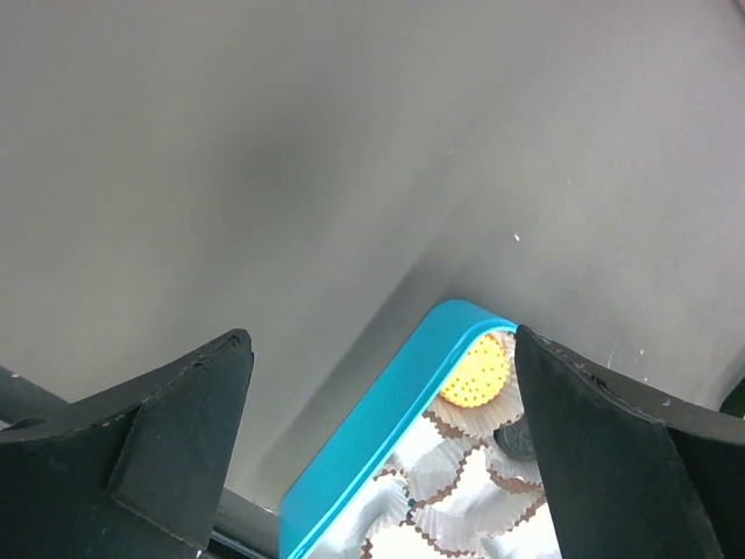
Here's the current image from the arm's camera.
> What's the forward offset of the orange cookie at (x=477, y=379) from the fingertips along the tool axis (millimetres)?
51 millimetres from the fingertips.
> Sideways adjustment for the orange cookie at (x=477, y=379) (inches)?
2.3 inches to the right, more or less.
